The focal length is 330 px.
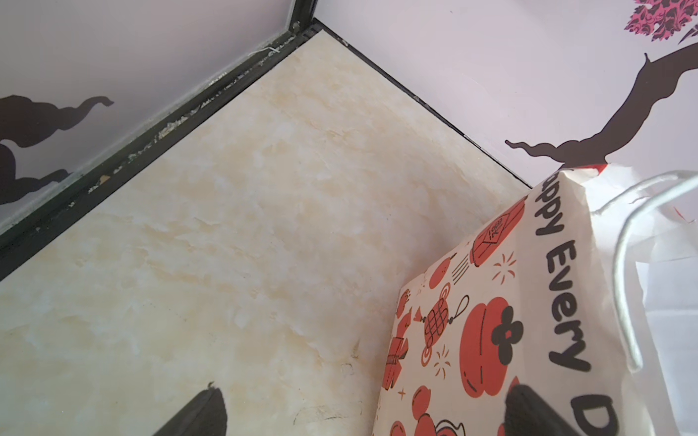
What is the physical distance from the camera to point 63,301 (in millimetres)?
280

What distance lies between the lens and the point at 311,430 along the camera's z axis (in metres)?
0.30

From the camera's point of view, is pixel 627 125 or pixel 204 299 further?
pixel 627 125

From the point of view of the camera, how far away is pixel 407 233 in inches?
18.34

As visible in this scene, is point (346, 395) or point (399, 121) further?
point (399, 121)

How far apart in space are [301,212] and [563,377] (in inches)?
12.53

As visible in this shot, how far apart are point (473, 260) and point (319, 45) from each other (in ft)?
1.60

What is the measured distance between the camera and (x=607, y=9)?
485mm

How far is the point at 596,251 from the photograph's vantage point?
0.15m

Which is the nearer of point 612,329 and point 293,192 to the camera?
point 612,329

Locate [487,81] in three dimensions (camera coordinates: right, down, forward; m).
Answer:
(0.257, -0.238, 0.611)

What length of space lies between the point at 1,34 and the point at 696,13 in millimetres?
780

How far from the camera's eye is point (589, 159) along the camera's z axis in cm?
63.3

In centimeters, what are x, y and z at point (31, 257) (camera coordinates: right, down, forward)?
(-26.4, 3.1, 28.7)

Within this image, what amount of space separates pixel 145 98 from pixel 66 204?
0.14 metres

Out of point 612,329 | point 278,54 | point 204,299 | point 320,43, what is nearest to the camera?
point 612,329

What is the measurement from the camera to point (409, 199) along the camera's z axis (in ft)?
1.64

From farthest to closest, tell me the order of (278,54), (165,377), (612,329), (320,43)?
(320,43) > (278,54) > (165,377) > (612,329)

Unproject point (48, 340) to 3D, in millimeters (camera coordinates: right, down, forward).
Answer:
(-233, 89, 266)

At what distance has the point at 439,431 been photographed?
0.21 m

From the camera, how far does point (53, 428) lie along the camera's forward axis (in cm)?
24.5

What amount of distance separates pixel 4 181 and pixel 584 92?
2.566 ft

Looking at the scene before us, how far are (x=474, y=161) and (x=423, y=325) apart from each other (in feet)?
1.36
